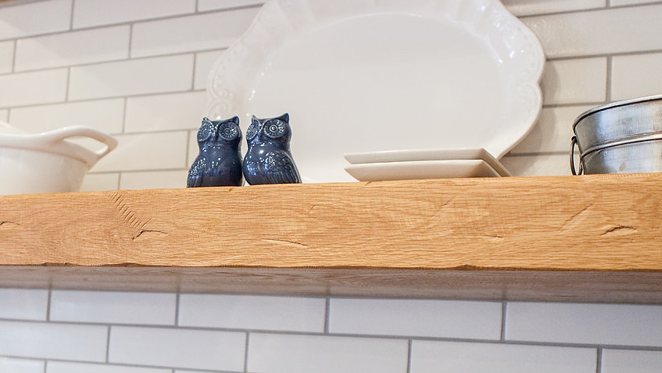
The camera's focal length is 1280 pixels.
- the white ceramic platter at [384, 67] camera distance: 1.579 m.
